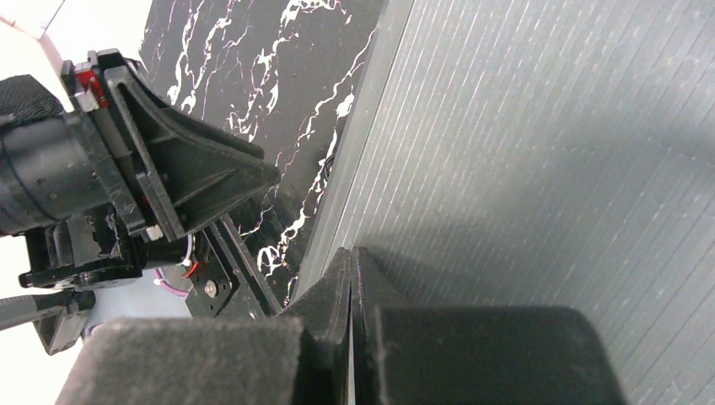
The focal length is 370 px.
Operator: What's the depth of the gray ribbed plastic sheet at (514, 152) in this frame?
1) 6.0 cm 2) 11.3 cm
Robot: 2
